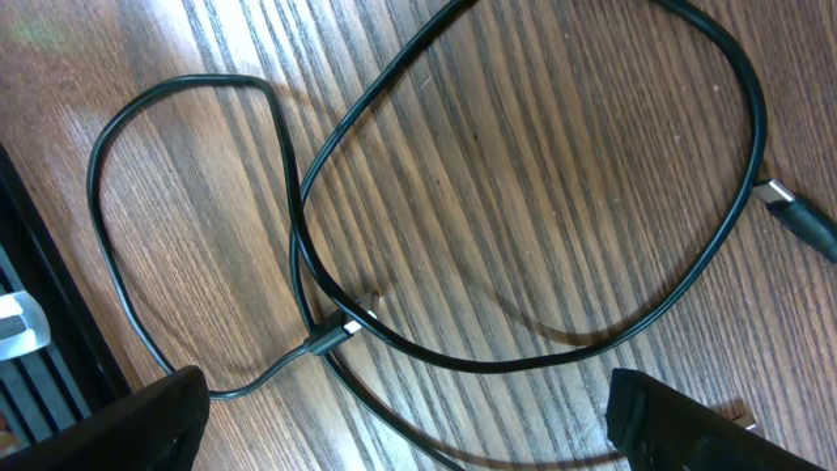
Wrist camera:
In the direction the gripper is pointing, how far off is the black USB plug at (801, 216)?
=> The approach depth from the fingertips to the black USB plug at (801, 216) is about 3.4 centimeters.
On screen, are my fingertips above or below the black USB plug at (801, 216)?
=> In the frame, the fingertips are below the black USB plug at (801, 216).
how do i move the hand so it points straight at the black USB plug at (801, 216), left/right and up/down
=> The in-plane displacement between the gripper axis and the black USB plug at (801, 216) amounts to 10.4 centimeters to the right and 2.9 centimeters up.
